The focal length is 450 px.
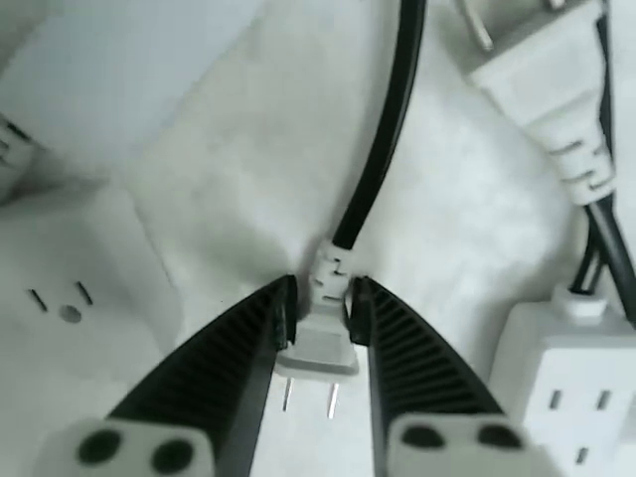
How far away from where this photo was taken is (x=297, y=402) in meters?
0.151

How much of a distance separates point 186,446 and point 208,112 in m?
0.067

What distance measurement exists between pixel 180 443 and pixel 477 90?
86 mm

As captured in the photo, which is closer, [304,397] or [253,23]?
[253,23]

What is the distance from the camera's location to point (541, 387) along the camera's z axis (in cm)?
11.4

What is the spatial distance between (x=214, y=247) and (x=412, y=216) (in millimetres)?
52

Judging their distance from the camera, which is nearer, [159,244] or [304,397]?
[159,244]

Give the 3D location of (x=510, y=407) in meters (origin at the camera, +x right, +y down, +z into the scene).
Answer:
(0.055, 0.049, 0.126)

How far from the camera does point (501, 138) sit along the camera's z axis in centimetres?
9.9

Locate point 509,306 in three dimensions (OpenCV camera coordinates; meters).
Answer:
(0.054, 0.021, 0.125)

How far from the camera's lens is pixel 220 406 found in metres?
0.085

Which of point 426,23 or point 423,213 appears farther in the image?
point 423,213

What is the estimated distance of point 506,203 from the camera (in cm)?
10.8

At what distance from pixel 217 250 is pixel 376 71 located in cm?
6.0

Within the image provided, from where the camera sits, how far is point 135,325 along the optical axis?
0.347ft

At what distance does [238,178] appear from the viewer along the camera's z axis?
0.108 metres

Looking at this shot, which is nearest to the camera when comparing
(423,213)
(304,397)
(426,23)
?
(426,23)

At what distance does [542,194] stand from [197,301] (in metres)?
0.094

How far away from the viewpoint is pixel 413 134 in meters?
0.100

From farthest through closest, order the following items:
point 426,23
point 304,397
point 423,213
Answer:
point 304,397
point 423,213
point 426,23

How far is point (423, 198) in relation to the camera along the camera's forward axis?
0.356 ft

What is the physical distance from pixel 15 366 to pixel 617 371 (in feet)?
0.568

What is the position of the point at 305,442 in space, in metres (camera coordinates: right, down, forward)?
(-0.002, 0.075, 0.162)
